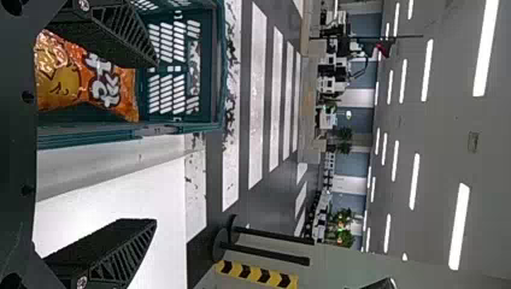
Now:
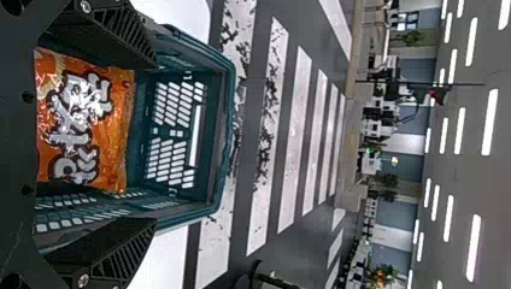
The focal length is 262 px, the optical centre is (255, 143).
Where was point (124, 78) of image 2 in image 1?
hidden
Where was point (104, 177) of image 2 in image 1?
[124, 104]
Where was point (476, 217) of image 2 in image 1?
[417, 155]
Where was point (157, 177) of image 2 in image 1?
[161, 110]
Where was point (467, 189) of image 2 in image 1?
[411, 134]
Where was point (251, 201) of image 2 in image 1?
[221, 160]
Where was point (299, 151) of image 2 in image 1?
[261, 110]
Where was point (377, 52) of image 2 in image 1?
[328, 8]
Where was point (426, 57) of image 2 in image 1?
[372, 11]
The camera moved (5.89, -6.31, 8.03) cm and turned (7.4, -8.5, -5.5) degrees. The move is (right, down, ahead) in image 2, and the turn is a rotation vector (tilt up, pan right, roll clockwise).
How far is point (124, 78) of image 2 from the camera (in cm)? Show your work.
In image 1: hidden, so can't triangulate
Estimated depth ≈ 33.2 cm
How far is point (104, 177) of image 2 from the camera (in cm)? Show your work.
In image 1: (124, 104)
Lens distortion: small
With the camera's turn undone = (124, 104) rotated by (-7.4, 8.5, 5.5) degrees = (173, 130)
Disparity in x = 173 - 104 = 69 px
Pixels from centre = 173 - 255 = -82 px
Depth = (focal length · move right - pixels from centre · move ahead) / disparity = (262 · 5.89 - (-82) · 8.03) / 69 = (1543.18 - (-658.46)) / 69 = 2201.64 / 69 = 31.9 cm
